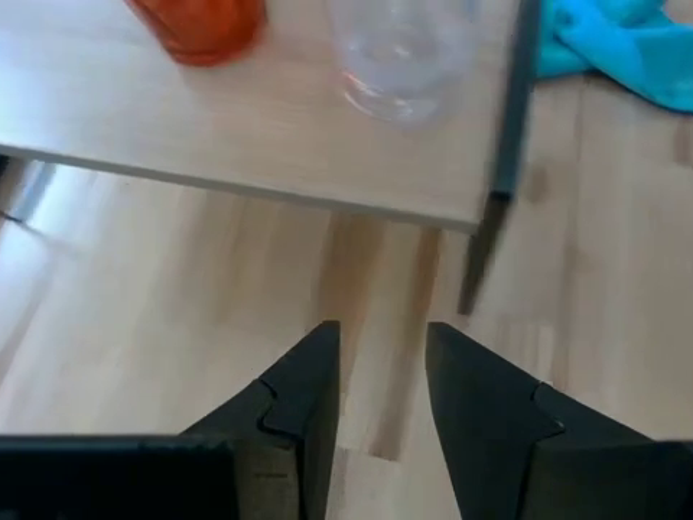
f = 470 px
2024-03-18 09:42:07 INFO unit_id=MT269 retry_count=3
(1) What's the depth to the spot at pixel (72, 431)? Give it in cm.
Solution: Approx. 33.9 cm
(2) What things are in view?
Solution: Orange-red container, clear container, blue cloth, pale board, dark bar, wooden surface, black gripper jaws
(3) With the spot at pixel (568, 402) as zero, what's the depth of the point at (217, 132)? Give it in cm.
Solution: Approx. 17.6 cm
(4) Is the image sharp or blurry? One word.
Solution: Blurry
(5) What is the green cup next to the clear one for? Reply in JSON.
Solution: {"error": "no green cup is visible; the one near the clear container is orange-red"}
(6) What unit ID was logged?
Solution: The logged unit ID is MT269.
